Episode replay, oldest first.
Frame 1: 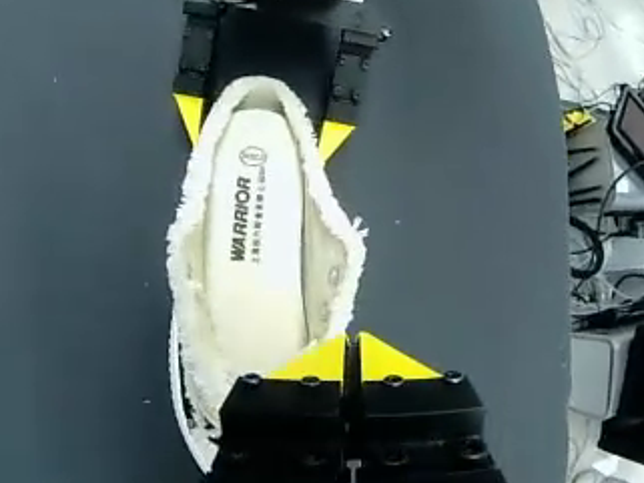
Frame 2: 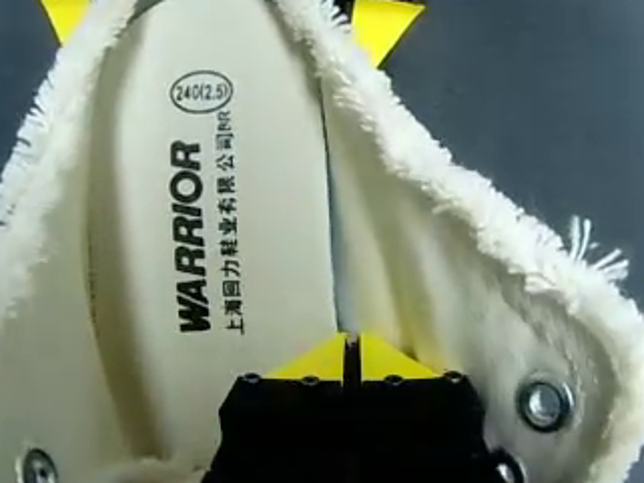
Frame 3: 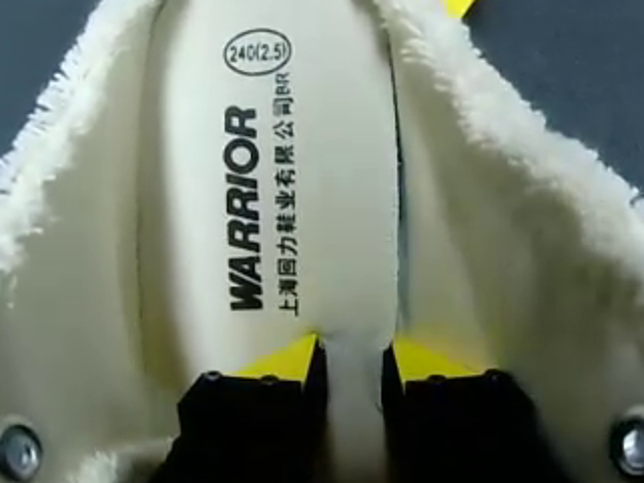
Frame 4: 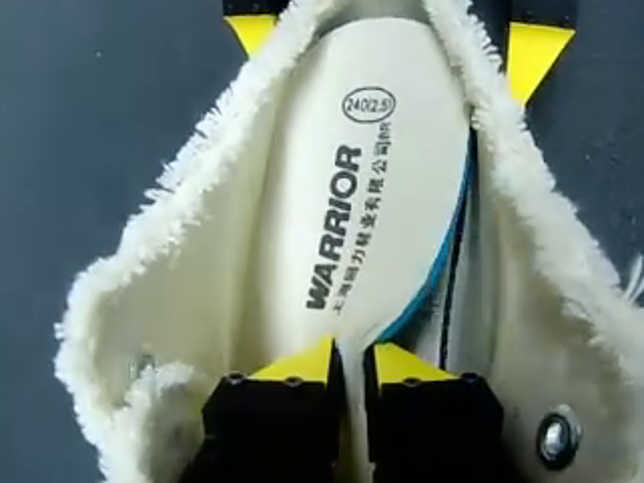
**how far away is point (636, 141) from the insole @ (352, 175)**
roughly 10.6 cm

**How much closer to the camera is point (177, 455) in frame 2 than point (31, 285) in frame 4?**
10.8 cm

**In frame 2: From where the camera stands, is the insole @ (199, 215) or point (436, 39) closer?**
the insole @ (199, 215)

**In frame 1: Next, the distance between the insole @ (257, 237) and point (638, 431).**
roughly 141.9 cm

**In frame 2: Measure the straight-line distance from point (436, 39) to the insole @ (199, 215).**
roughly 10.7 cm

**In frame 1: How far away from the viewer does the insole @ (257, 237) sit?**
roughly 25.5 cm

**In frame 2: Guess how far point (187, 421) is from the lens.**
roughly 9.9 cm

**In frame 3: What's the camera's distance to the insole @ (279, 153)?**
roughly 9.4 cm

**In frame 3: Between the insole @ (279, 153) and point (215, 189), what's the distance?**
roughly 1.8 cm

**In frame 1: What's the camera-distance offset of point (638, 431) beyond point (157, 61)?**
roughly 70.6 cm

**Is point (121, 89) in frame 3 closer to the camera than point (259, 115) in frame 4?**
yes

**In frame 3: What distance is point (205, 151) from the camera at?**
roughly 9.6 cm

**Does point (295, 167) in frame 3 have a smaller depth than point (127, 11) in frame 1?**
yes

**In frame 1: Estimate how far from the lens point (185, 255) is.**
roughly 18.3 cm

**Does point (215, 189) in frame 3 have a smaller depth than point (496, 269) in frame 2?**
no

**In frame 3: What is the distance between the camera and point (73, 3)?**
roughly 12.6 cm

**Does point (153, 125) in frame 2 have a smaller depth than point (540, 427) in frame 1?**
yes

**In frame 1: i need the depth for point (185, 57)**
roughly 23.4 cm

